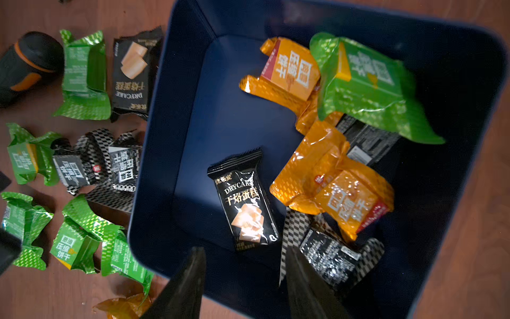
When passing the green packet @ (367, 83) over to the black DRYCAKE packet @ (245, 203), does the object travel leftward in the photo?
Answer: yes
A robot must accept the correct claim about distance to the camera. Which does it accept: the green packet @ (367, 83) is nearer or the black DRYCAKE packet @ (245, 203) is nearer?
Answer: the green packet is nearer
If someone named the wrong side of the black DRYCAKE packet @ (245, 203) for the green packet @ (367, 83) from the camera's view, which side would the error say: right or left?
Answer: left
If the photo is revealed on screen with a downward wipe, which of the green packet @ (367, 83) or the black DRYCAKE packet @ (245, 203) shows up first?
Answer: the green packet
